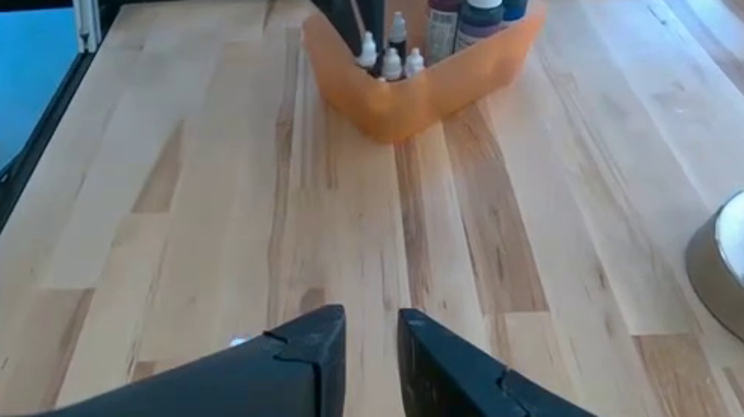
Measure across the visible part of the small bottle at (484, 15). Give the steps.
Actual size ≈ 3.1 cm
Edge pixels: (462, 12), (501, 19)
Size in the image = √((501 - 462)² + (19 - 12)²) = 40 px
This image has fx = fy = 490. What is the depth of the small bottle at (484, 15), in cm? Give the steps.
Distance from the camera = focal length × actual size / size in the image = 490 × 3.1 / 40 = 38.0 cm
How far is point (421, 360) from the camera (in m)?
0.09
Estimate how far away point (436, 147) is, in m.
0.41
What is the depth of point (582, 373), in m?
0.28
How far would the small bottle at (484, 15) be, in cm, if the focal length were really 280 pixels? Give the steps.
Distance from the camera = focal length × actual size / size in the image = 280 × 3.1 / 40 = 21.7 cm
